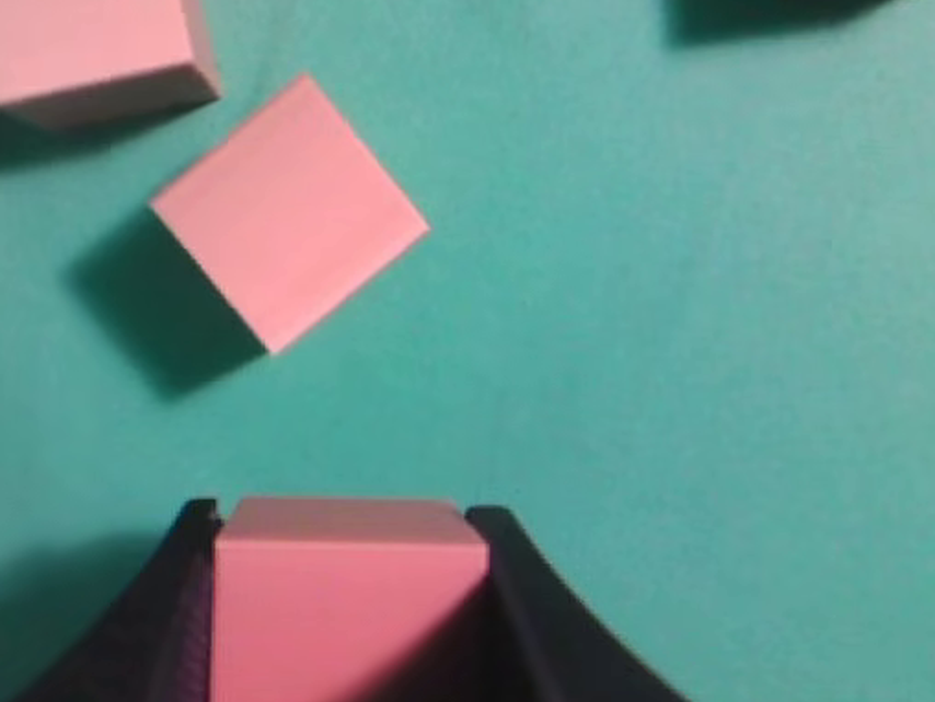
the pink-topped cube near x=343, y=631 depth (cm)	9.7
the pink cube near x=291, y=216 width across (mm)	30
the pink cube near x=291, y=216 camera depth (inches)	5.3
